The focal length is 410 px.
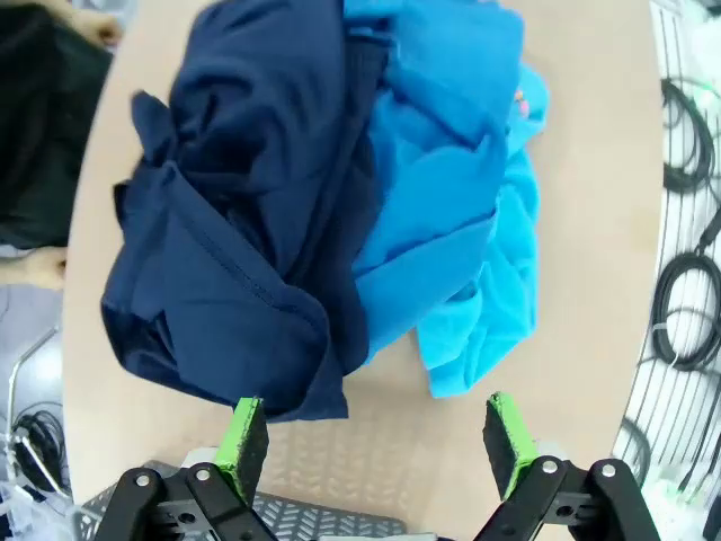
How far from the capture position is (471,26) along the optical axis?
0.870 ft

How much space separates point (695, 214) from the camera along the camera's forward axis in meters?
0.46

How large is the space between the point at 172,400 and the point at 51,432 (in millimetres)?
1567

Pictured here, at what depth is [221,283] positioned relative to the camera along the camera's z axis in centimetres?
19.3

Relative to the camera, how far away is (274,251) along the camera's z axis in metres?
0.20

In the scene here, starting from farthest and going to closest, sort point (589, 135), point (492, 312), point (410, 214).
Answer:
point (589, 135), point (492, 312), point (410, 214)

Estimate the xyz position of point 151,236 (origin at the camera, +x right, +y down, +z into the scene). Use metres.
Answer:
(-0.122, -0.021, 0.218)

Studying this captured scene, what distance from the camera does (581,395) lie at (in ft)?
1.11

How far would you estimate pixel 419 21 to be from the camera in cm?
26.8

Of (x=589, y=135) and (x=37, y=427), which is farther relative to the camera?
(x=37, y=427)

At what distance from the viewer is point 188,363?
0.20m

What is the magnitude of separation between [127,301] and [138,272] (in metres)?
0.02

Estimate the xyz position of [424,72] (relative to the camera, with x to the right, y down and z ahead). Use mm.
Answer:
(40, -126, 238)

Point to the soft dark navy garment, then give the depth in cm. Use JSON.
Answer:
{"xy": [237, 225], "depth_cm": 19.8}

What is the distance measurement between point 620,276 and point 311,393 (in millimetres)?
310

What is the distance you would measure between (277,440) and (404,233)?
0.763 feet

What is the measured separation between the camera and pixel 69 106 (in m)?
0.42

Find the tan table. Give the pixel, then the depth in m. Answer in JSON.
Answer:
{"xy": [586, 248], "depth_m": 0.335}

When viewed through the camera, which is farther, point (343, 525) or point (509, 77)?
point (343, 525)
